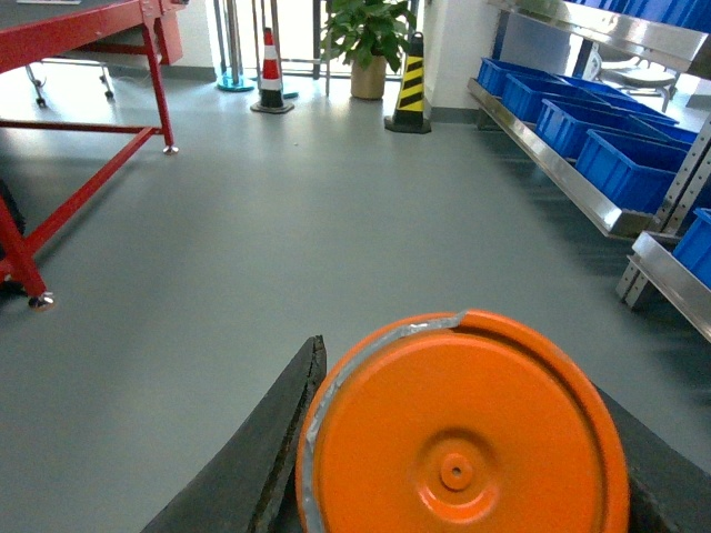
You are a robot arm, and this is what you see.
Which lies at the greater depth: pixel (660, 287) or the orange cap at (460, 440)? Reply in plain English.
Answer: As for pixel (660, 287) and the orange cap at (460, 440), the farther away is pixel (660, 287).
